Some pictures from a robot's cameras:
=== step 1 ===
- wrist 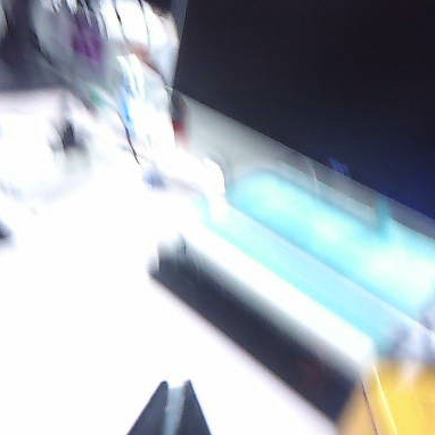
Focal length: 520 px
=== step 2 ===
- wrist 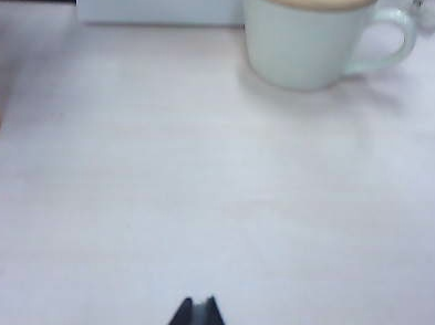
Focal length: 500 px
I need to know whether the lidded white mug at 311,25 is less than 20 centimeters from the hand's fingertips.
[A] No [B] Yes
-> [A] No
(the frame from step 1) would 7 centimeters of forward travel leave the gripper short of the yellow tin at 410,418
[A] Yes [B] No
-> [A] Yes
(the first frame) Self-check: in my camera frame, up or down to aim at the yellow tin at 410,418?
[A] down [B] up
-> [A] down
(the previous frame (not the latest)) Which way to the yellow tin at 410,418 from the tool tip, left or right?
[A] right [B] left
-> [A] right
